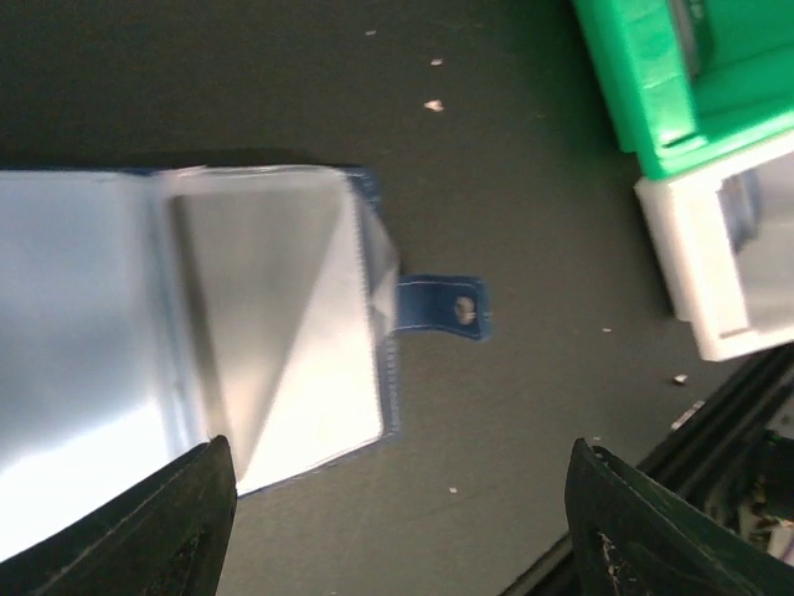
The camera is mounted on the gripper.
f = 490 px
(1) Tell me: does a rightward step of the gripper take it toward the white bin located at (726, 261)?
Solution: Yep
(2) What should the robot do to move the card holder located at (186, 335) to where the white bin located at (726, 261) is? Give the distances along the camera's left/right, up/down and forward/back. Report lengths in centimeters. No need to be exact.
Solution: right: 24 / up: 3 / forward: 13
